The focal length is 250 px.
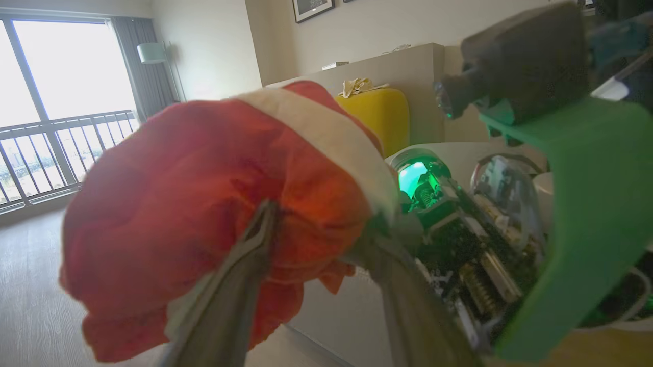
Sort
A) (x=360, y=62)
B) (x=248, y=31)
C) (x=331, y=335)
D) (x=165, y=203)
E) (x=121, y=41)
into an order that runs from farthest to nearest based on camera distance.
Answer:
(x=121, y=41), (x=248, y=31), (x=360, y=62), (x=331, y=335), (x=165, y=203)

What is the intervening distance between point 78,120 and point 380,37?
3.33 metres

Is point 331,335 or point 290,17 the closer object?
point 331,335

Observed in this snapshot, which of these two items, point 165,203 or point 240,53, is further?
point 240,53

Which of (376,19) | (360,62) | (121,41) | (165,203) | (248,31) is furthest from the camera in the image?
(121,41)

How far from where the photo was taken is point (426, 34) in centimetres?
165.0

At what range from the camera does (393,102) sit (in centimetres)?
134.5

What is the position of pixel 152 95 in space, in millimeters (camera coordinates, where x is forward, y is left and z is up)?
(3083, 2159, 1028)

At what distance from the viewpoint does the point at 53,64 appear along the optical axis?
250.3 centimetres

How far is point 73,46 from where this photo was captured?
2.62 m

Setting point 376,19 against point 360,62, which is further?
point 376,19

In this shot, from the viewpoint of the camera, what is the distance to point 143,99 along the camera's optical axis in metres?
3.01

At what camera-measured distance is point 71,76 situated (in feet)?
8.62

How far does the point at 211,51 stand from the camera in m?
2.53

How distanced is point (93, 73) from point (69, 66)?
22.1 cm

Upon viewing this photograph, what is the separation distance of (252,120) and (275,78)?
7.961 feet

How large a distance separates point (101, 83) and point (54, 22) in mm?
725

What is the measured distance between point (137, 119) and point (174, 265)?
12.479ft

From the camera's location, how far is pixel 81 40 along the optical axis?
266.5cm

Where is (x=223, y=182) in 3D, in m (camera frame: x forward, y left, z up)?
(0.101, 0.041, -0.002)

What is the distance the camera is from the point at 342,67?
164.7 cm

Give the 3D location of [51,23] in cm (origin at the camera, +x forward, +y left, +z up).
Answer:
(245.4, 291.8, 164.2)

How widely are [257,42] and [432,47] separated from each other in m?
1.55
